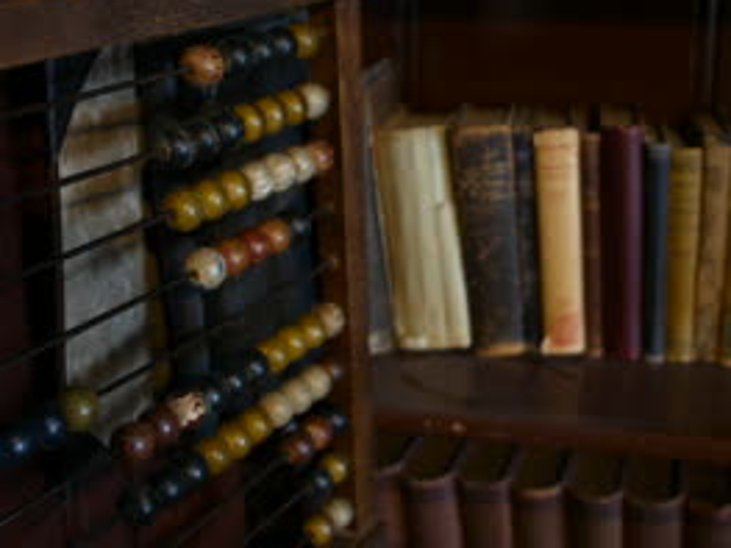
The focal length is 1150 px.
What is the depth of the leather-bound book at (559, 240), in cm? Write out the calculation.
Opposite edges: (556, 127), (562, 354)
Actual span ≈ 22.0 cm
Span in the image = sqrt((562 - 556)^2 + (354 - 127)^2) = 227 px
Depth = focal length * actual span / span in the image = 1150 * 22.0 / 227 = 111.5 cm
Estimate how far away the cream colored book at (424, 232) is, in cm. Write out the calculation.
Opposite edges: (409, 116), (434, 350)
Actual span ≈ 23.3 cm
Span in the image = sqrt((434 - 409)^2 + (350 - 116)^2) = 235 px
Depth = focal length * actual span / span in the image = 1150 * 23.3 / 235 = 114.0 cm
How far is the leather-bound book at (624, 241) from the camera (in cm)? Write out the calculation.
Opposite edges: (622, 124), (621, 359)
Actual span ≈ 22.8 cm
Span in the image = sqrt((622 - 621)^2 + (359 - 124)^2) = 235 px
Depth = focal length * actual span / span in the image = 1150 * 22.8 / 235 = 111.6 cm
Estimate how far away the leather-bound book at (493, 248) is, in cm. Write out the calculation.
Opposite edges: (480, 111), (495, 355)
Actual span ≈ 23.9 cm
Span in the image = sqrt((495 - 480)^2 + (355 - 111)^2) = 244 px
Depth = focal length * actual span / span in the image = 1150 * 23.9 / 244 = 112.6 cm
